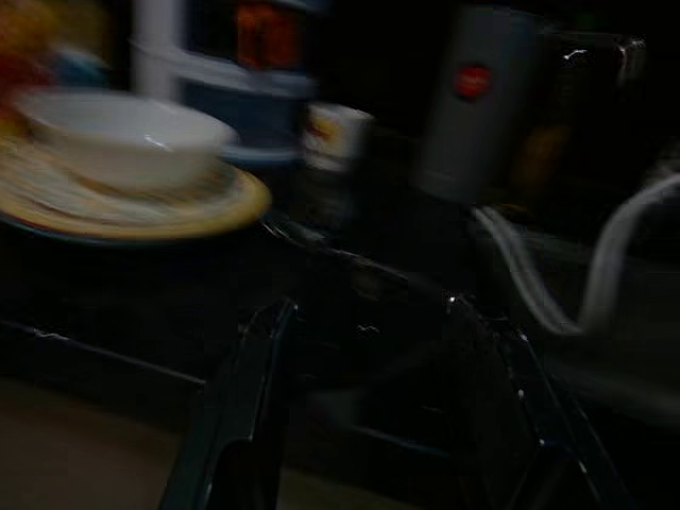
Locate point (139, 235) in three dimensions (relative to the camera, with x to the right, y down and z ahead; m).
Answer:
(-0.127, -0.013, 0.270)

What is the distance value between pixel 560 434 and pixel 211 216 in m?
0.286

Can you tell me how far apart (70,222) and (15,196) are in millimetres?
42

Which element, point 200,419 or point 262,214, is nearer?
point 200,419

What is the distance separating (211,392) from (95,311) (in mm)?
185

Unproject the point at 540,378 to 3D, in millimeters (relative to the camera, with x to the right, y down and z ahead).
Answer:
(35, 22, 75)

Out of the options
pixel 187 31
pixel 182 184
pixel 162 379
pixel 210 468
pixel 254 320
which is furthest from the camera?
pixel 187 31

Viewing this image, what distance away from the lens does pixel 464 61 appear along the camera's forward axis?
53.0 centimetres

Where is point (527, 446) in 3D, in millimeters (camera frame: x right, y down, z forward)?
(29, 30, 66)

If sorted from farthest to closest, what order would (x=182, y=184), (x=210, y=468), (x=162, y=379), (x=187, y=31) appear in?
(x=187, y=31) → (x=182, y=184) → (x=162, y=379) → (x=210, y=468)

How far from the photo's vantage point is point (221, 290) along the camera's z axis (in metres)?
0.256

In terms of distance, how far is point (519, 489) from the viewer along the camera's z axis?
0.216 ft

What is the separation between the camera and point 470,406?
8.3cm

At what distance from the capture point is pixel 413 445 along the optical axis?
0.616 ft

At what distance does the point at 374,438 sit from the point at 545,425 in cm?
13.6

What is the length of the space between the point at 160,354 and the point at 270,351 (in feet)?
0.490

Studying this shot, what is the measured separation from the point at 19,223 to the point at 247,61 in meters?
0.357

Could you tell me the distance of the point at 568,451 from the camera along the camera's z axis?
0.063 metres

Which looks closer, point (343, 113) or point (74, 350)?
point (74, 350)

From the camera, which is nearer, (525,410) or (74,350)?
(525,410)

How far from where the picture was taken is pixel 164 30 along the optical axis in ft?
1.608

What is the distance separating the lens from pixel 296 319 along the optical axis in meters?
0.099

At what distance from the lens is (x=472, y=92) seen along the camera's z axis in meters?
0.539
